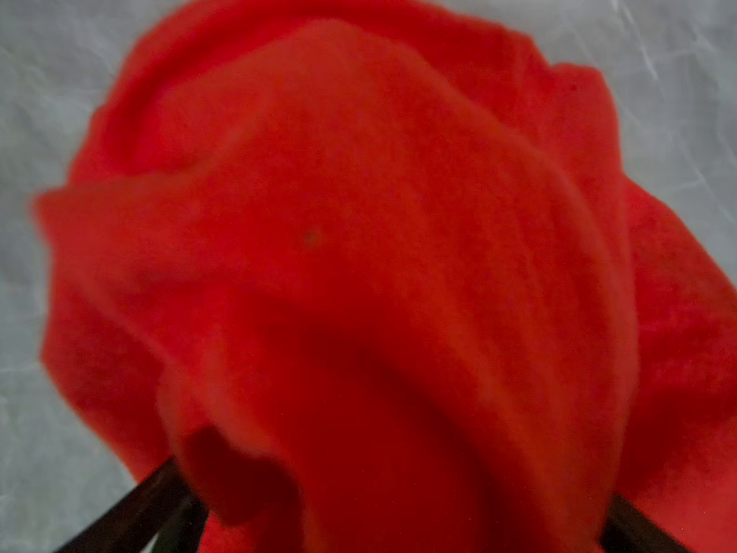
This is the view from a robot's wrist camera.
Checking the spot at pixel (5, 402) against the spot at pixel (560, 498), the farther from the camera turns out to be the spot at pixel (5, 402).
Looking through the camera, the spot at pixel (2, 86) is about 144 mm away.
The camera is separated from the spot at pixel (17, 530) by 136 mm.
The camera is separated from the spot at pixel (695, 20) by 135 mm.
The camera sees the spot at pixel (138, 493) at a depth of 70 mm.
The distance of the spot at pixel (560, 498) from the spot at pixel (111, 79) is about 222 mm.
